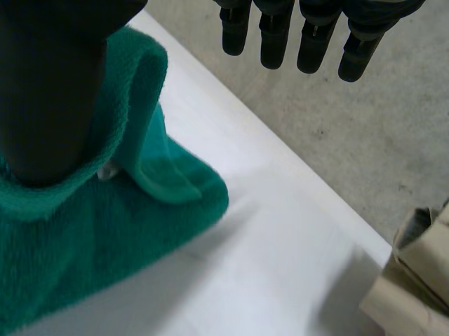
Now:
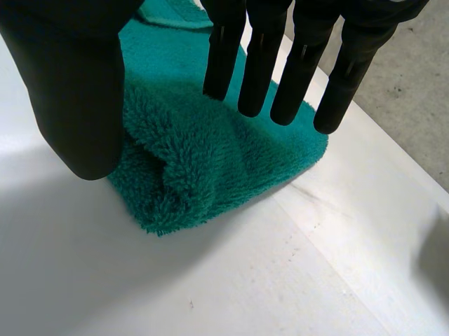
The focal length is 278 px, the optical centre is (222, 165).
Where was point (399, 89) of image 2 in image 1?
[322, 132]
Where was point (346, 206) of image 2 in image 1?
[242, 263]
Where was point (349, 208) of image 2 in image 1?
[245, 266]
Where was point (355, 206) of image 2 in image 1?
[254, 261]
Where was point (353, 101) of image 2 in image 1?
[283, 143]
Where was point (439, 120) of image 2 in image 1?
[357, 160]
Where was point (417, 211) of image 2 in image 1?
[331, 254]
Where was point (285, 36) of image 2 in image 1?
[219, 81]
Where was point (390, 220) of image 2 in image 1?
[295, 270]
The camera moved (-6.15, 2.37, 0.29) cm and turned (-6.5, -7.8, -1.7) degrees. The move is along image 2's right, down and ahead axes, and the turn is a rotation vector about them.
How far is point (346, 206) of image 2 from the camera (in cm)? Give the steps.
Match in image 1: (242, 263)
Lens distortion: small
Corrected for the turn = (242, 263) rotated by (6.5, 7.8, 1.7) degrees = (277, 231)
Parallax in x = 277 - 346 = -69 px
Pixels from centre = 277 - 222 = 55 px
Depth = (focal length * move right - pixels from centre * move ahead) / parallax = (278 * (-6.15) - 55 * 0.29) / (-69) = (-1709.7 - 15.95) / (-69) = -1725.65 / (-69) = 25.0 cm
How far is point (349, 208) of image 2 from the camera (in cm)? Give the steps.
Match in image 1: (245, 266)
Lens distortion: small
Corrected for the turn = (245, 266) rotated by (6.5, 7.8, 1.7) degrees = (280, 234)
Parallax in x = 280 - 349 = -69 px
Pixels from centre = 280 - 222 = 58 px
Depth = (focal length * move right - pixels from centre * move ahead) / parallax = (278 * (-6.15) - 58 * 0.29) / (-69) = (-1709.7 - 16.82) / (-69) = -1726.52 / (-69) = 25.0 cm
